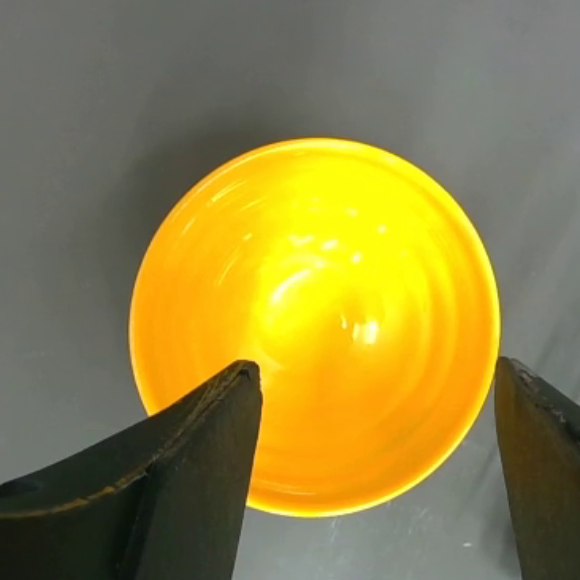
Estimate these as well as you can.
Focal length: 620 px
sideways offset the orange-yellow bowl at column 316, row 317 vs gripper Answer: left: 2.3 cm
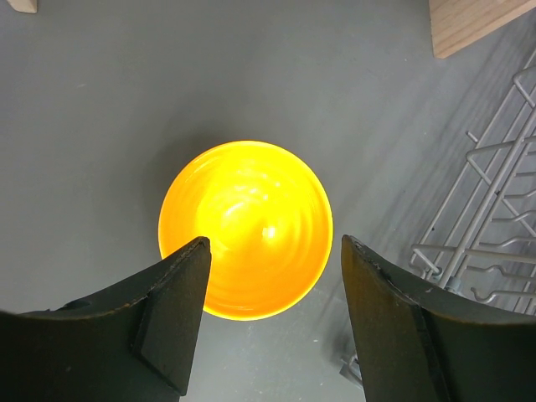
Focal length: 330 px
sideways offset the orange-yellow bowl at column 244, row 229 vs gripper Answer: left: 2.3 cm
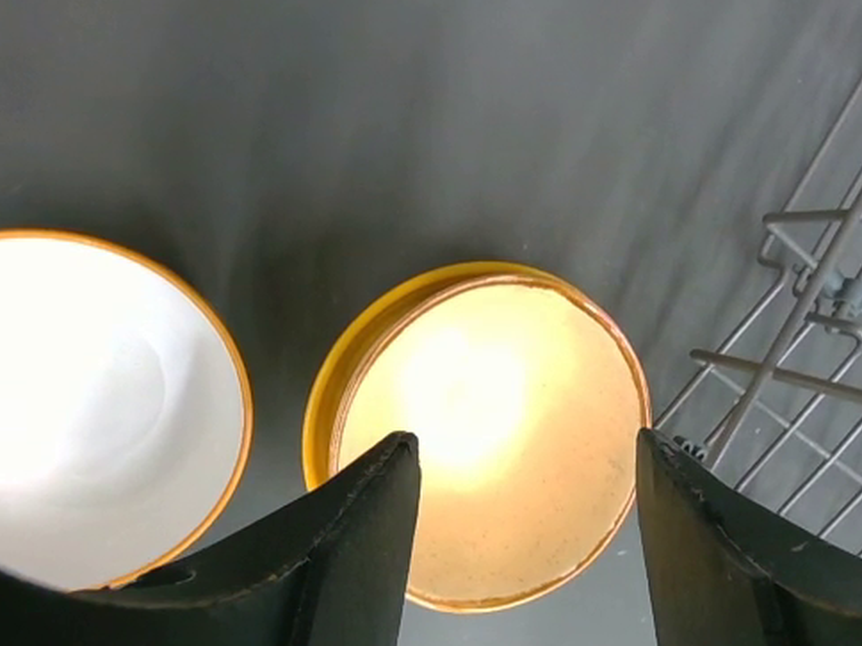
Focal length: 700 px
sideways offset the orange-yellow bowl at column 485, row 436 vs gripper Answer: left: 1.6 cm
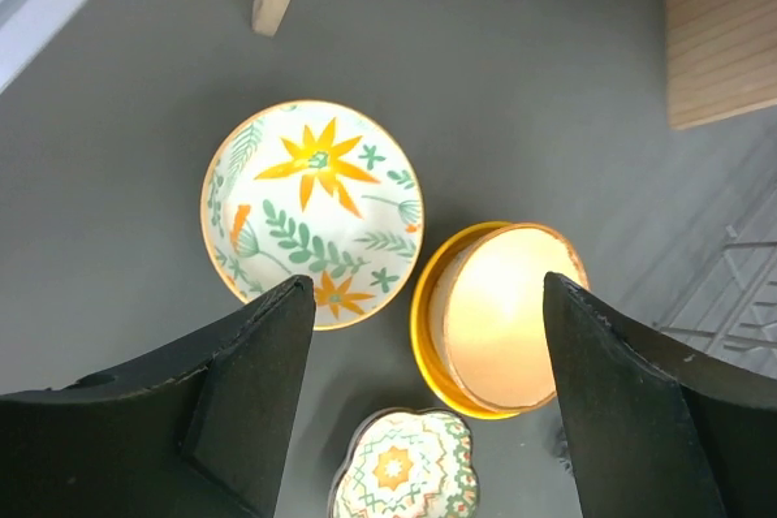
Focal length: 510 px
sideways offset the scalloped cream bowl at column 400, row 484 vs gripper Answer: left: 1.6 cm
